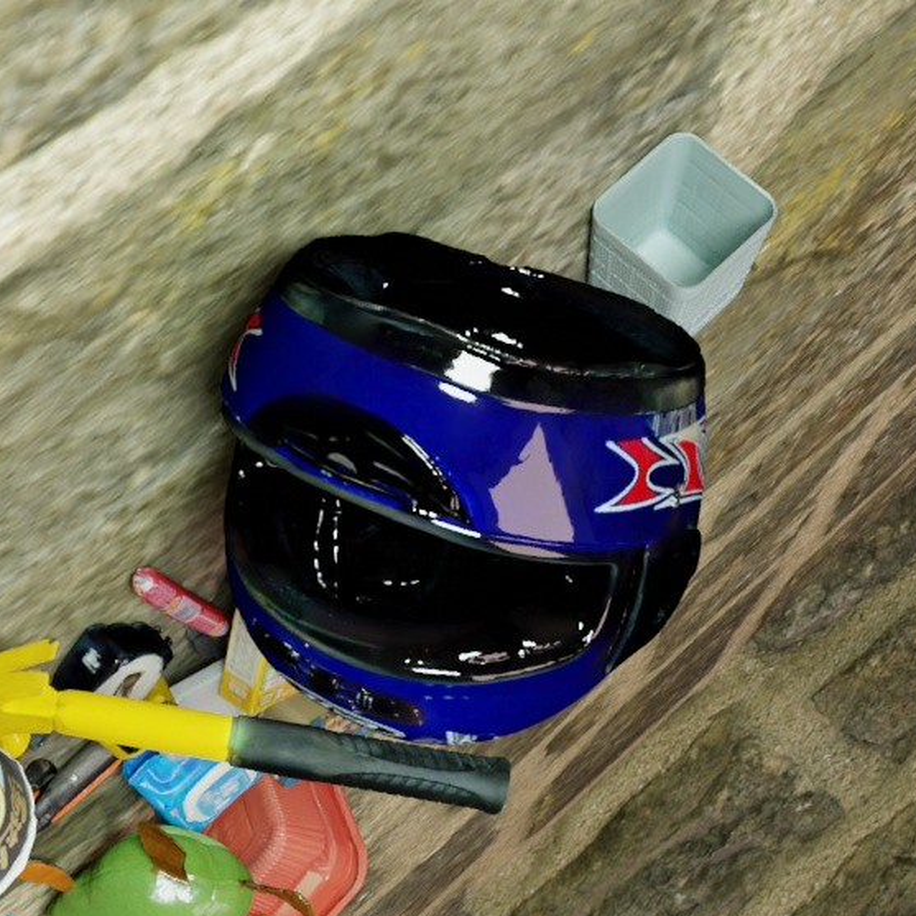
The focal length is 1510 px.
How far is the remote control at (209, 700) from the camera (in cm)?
103.7
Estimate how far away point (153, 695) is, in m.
0.95
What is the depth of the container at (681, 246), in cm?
100.8
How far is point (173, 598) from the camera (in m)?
0.92
